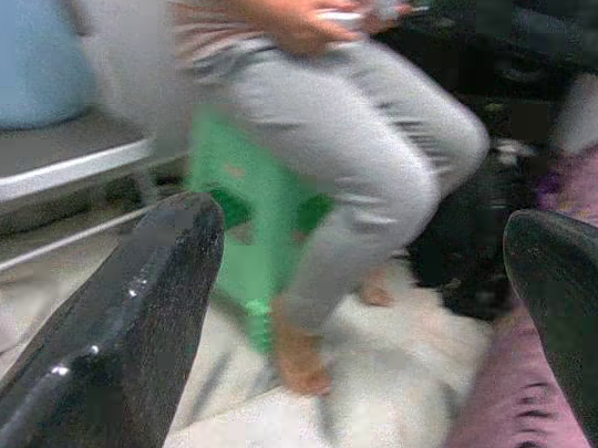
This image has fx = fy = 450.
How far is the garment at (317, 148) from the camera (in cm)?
74.5
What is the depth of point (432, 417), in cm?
93.5
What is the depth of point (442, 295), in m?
1.194
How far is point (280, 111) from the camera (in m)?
0.735
